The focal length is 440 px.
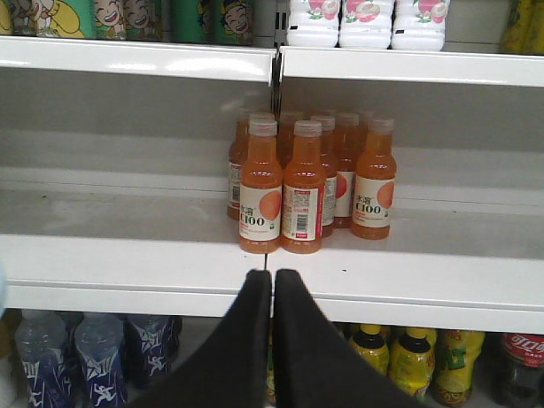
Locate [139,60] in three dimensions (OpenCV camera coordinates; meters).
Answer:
(-0.137, -0.149, 0.457)

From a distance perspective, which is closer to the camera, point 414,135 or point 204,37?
point 204,37

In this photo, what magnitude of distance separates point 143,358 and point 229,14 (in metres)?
0.59

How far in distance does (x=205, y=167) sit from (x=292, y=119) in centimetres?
23.6

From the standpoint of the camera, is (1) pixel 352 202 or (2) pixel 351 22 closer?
(2) pixel 351 22

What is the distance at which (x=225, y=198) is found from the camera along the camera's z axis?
87.5 cm

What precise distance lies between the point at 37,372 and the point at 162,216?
0.983ft

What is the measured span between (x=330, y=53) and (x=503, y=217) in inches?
23.02

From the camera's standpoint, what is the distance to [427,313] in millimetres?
558

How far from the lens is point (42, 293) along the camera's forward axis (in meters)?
0.56

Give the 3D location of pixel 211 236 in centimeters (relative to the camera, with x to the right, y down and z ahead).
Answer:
(-9.8, 5.3, 71.2)

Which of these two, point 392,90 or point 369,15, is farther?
point 392,90

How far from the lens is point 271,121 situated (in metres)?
0.62

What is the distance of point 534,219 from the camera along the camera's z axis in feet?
2.78

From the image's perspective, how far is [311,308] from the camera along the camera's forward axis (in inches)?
3.77

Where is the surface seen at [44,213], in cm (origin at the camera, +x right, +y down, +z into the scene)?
(-39.1, 1.7, 76.7)

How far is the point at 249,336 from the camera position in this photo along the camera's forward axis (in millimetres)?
83

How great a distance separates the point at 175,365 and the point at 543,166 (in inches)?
31.37

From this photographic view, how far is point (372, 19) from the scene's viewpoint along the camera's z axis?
0.51 m

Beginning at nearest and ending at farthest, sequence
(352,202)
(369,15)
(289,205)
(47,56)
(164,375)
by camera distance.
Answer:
1. (47,56)
2. (369,15)
3. (289,205)
4. (352,202)
5. (164,375)

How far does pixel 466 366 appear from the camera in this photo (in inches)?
29.73

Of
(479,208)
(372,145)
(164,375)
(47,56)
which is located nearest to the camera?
(47,56)

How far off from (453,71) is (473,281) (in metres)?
0.31
